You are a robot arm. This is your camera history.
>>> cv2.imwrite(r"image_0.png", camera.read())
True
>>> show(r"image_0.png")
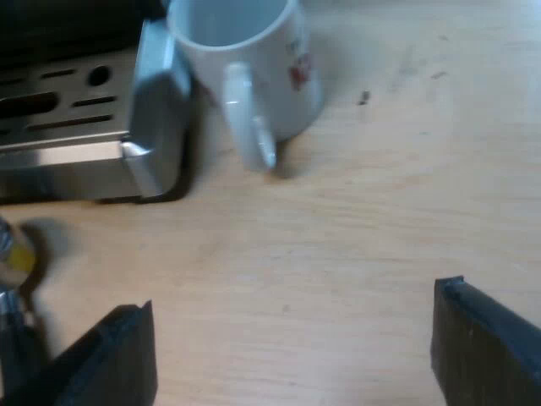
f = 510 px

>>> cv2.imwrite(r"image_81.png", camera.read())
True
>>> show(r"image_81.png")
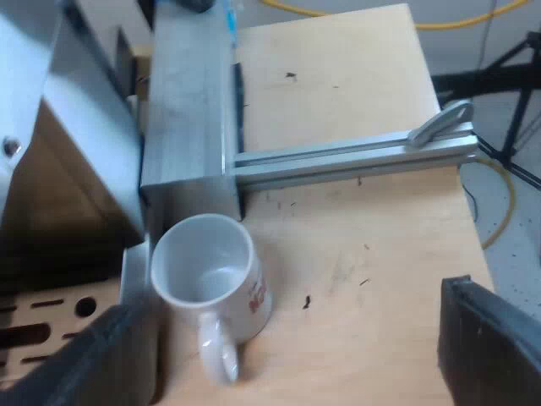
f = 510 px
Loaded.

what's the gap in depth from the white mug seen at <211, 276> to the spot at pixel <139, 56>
0.215 meters.
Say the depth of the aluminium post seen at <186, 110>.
0.513 meters.
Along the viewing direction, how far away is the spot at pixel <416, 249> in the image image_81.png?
0.480 meters.
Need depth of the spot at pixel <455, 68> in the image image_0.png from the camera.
0.374 meters.
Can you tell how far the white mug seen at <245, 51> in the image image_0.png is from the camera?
0.298 meters.
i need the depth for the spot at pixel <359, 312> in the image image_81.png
0.454 meters.
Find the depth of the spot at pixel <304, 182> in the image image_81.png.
0.534 meters.
